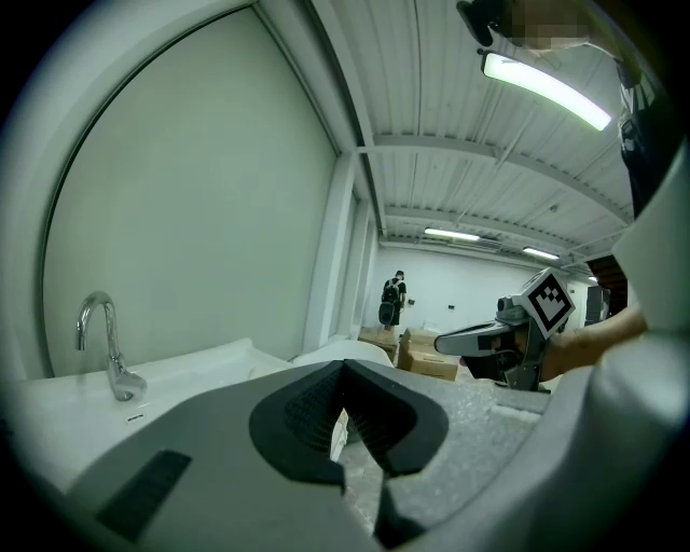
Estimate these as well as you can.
- camera depth of point [415, 270]: 431 cm
- sensor-to-point [491, 288] distance: 355 cm
- lens-to-point [327, 333] distance: 155 cm
